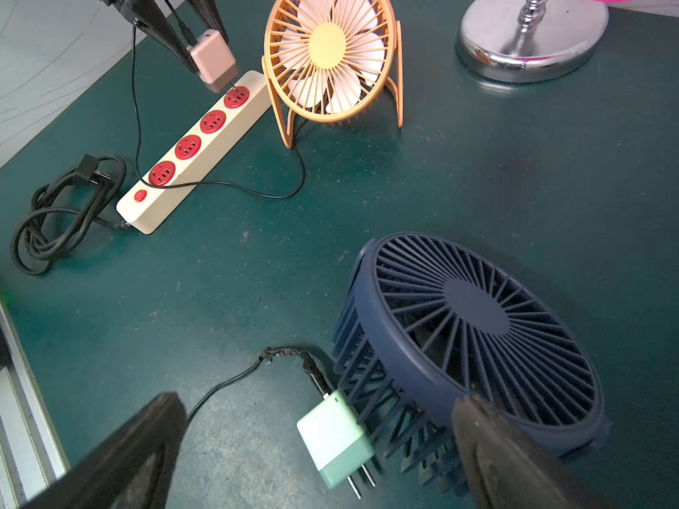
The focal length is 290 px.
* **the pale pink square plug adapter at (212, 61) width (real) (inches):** 1.6
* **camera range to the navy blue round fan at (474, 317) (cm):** 16.2
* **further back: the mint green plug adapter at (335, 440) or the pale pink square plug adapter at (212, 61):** pale pink square plug adapter
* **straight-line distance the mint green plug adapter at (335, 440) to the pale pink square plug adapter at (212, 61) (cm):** 35.4
